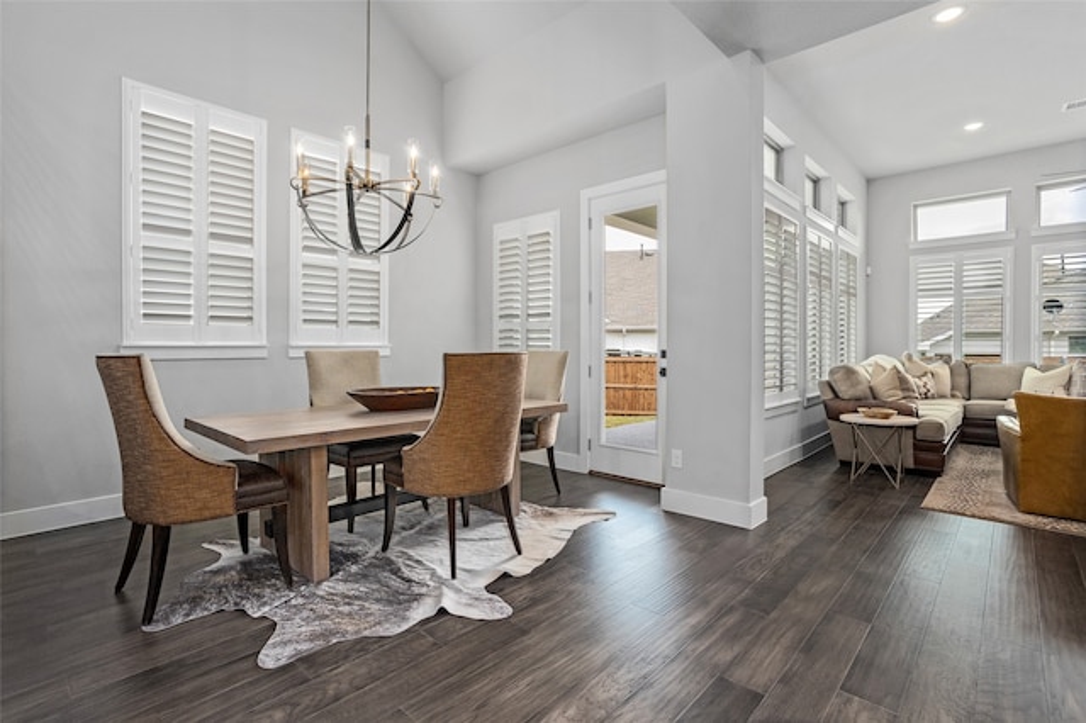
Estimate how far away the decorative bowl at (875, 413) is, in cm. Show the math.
Edges: (857, 412), (897, 413)
True size ≈ 32.7 cm
Apparent size = sqrt((897 - 857)^2 + (413 - 412)^2) = 40 px
Focal length ≈ 550 px
Depth = focal length * true size / apparent size = 550 * 32.7 / 40 = 449.6 cm
